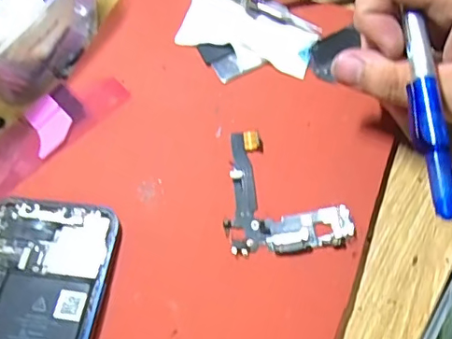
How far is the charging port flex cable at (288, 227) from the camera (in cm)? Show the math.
Opposite edges: (223, 221), (353, 221)
Physical size ≈ 6.9 cm
Size in the image = 353 − 223 = 130 px
Focal length ≈ 530 px
Depth = focal length × physical size ÷ size in the image = 530 × 6.9 ÷ 130 = 28.1 cm
